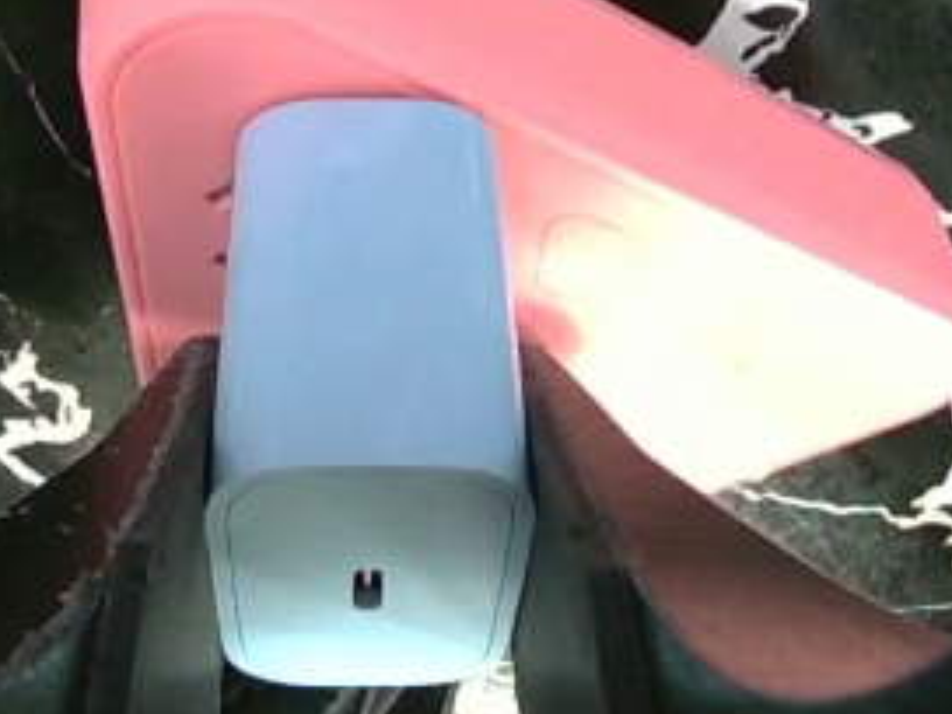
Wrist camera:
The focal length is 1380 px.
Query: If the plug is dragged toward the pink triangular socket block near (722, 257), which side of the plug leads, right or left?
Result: right
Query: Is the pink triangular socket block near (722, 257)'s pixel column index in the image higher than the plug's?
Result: yes
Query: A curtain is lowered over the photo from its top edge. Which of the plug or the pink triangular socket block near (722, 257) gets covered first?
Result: the pink triangular socket block
